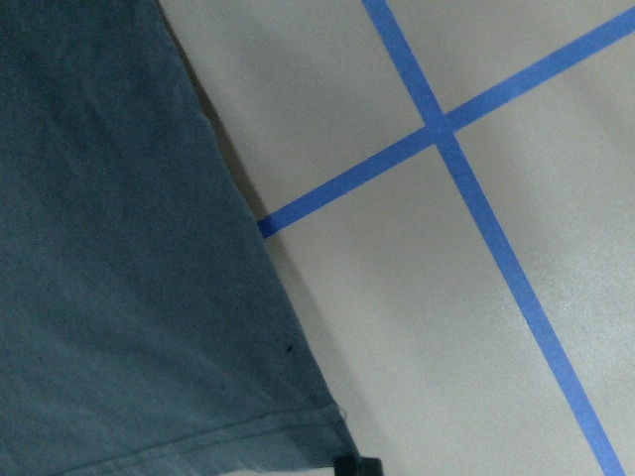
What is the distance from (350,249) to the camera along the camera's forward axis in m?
0.241

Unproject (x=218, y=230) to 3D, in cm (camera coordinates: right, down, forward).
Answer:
(-4.9, -0.3, 22.7)

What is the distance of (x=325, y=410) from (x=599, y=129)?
0.187 metres

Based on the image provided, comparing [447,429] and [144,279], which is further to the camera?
[447,429]

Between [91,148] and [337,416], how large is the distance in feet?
0.588

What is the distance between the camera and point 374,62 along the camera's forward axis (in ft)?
0.730

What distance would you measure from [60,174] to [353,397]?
0.641 ft

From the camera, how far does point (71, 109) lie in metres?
0.229

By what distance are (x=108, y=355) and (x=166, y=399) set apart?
0.124 ft

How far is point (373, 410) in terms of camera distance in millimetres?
256

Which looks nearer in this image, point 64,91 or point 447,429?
point 64,91

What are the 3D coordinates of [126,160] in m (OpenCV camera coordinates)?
(-0.096, -0.038, 0.229)

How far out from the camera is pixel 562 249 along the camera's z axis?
0.753ft

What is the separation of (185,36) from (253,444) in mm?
210

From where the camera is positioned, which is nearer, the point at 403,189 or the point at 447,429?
the point at 403,189

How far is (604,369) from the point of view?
9.39 inches

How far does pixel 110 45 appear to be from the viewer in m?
0.225

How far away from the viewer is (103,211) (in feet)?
0.765

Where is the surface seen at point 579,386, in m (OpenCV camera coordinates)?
(0.138, 0.079, 0.241)

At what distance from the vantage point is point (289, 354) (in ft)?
0.730
